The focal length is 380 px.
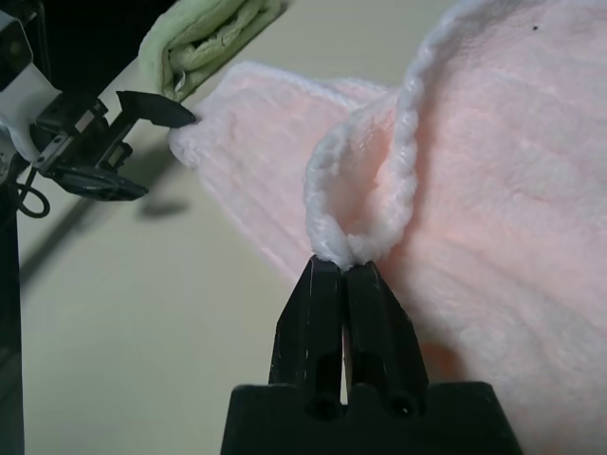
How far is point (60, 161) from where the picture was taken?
0.287m

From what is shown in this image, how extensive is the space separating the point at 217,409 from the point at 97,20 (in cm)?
70.0

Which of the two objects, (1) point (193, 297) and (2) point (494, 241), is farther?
(1) point (193, 297)

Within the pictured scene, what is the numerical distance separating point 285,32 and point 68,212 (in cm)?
30.6

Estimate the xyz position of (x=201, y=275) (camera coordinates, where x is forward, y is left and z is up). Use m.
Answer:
(0.248, 0.064, -0.031)

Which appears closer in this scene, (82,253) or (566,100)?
(566,100)

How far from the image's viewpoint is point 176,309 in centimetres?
24.2

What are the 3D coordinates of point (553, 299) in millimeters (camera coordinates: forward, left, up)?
(123, -84, -23)

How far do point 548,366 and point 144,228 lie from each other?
0.292 meters

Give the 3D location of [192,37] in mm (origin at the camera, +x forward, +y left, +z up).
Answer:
(404, 116, 207)

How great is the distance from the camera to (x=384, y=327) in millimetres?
86

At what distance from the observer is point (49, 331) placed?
0.304 metres

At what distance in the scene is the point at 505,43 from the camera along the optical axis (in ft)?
0.559

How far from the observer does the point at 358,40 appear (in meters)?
0.302

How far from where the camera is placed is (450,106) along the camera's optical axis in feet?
0.551

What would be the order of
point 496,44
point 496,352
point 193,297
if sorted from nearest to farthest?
1. point 496,352
2. point 496,44
3. point 193,297

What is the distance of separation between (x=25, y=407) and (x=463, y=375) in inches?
11.69

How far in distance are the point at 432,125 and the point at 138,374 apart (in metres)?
0.216

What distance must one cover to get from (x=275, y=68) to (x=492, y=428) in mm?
269

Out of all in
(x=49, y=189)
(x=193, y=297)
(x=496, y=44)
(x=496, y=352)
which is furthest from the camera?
(x=49, y=189)

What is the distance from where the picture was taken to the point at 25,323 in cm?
33.0

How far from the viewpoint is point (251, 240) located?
22.7 cm

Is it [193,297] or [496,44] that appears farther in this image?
[193,297]
